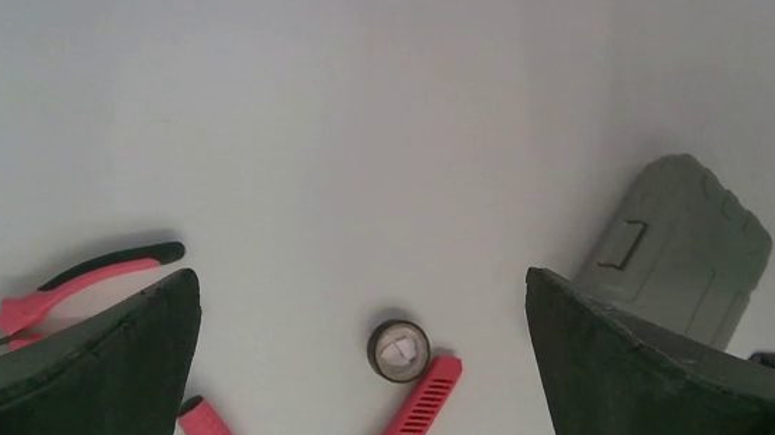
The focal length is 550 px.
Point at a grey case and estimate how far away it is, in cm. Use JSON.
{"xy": [679, 258], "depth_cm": 41.0}
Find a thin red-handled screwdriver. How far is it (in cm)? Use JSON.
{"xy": [206, 431], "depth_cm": 32.5}
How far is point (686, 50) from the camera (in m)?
0.501
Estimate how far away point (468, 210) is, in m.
0.416
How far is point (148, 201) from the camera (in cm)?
35.0
